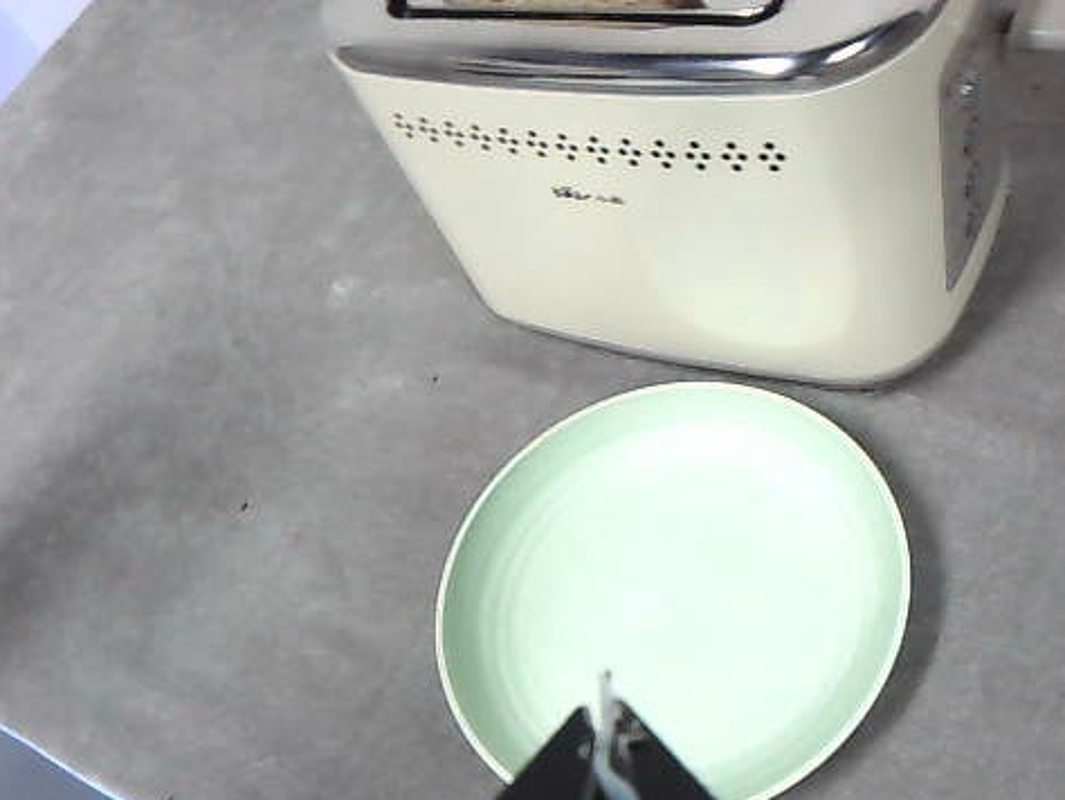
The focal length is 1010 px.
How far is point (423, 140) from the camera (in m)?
0.40
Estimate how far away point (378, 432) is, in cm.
53.0
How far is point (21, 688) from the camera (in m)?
0.52
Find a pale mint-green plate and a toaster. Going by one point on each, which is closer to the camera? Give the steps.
Pale mint-green plate: pixel (693, 540), depth ≈ 43.9 cm
Toaster: pixel (744, 185), depth ≈ 34.9 cm
Compare the depths: 34.9 < 43.9
Closer: toaster
